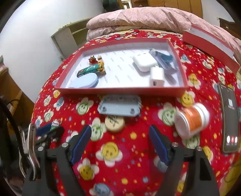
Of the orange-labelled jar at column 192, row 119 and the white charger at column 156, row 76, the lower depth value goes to the orange-labelled jar.
